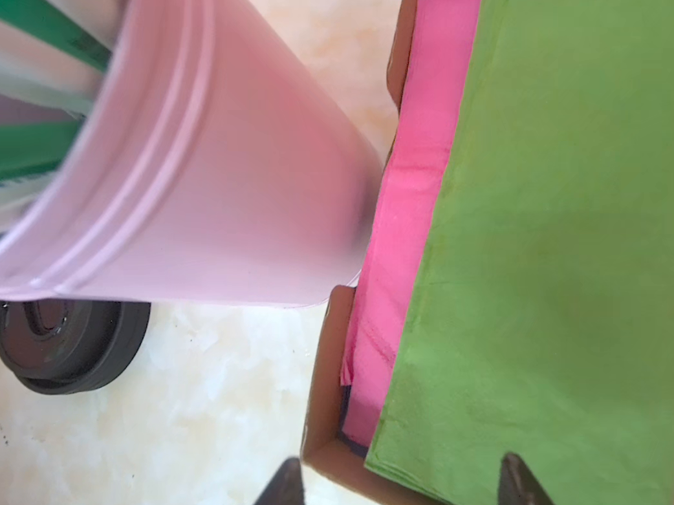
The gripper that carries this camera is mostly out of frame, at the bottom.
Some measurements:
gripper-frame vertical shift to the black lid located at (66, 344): 6.3 cm down.
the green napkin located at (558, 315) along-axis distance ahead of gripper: 6.0 cm.
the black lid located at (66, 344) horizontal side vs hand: Left.
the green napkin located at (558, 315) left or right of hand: Right.
